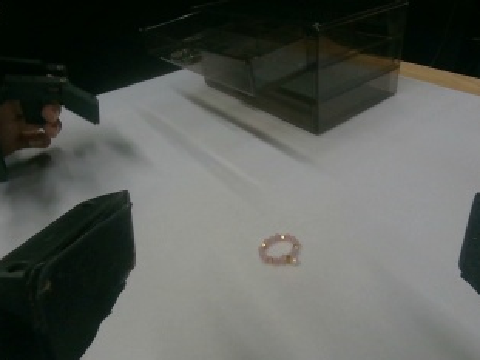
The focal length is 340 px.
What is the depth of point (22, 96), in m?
0.291
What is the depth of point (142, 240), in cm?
25.4
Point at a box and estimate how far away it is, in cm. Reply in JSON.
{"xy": [300, 57], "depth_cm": 28.9}
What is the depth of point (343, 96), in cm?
34.3
